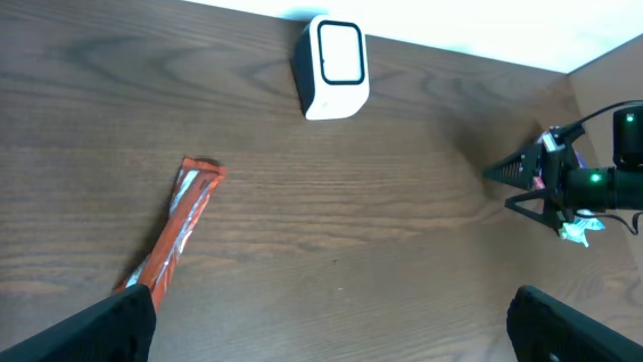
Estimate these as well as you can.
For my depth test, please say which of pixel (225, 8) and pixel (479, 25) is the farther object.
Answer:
pixel (479, 25)
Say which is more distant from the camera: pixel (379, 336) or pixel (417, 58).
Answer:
pixel (417, 58)
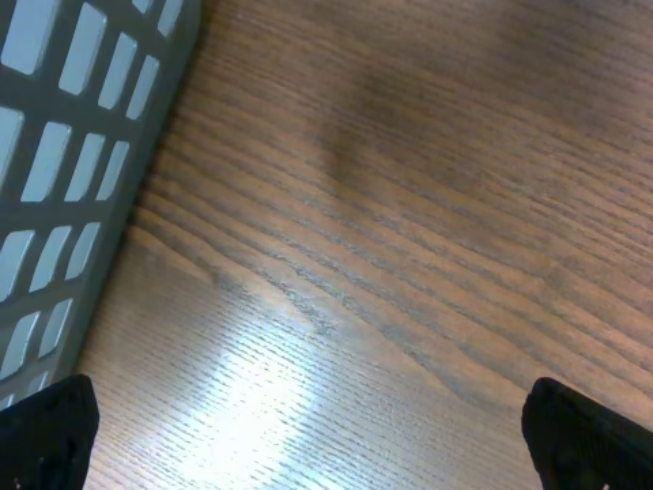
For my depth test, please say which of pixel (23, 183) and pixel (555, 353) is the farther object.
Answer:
pixel (555, 353)
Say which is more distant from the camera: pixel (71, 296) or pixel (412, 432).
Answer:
pixel (412, 432)
